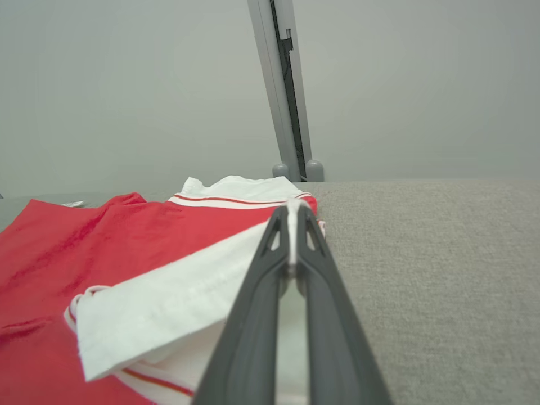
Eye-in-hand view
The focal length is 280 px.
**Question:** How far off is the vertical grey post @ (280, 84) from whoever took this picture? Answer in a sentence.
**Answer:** The range from the camera to the vertical grey post @ (280, 84) is 53.2 centimeters.

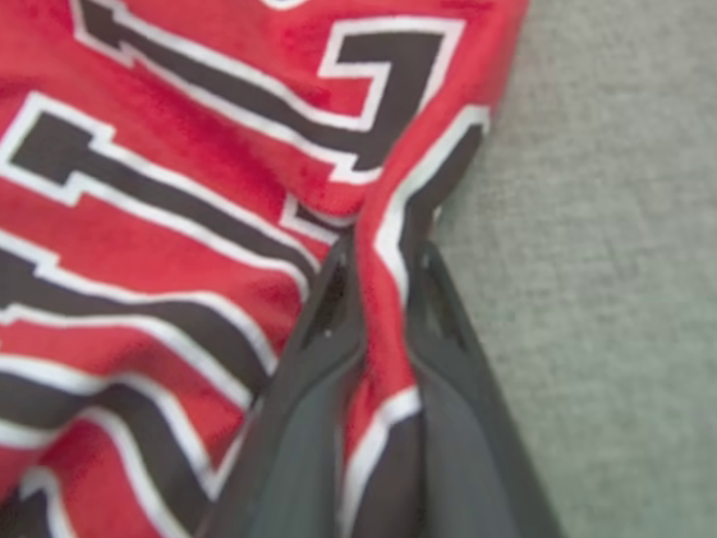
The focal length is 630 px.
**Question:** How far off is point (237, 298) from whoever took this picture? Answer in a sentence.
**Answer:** The range from the camera to point (237, 298) is 9.0 centimeters.

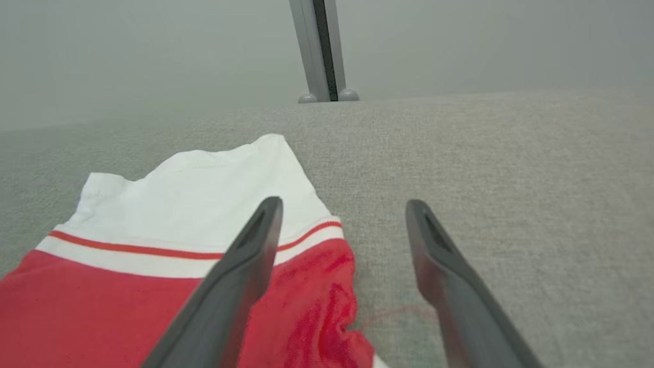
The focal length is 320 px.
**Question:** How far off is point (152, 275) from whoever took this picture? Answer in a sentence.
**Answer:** The range from the camera to point (152, 275) is 15.2 centimeters.

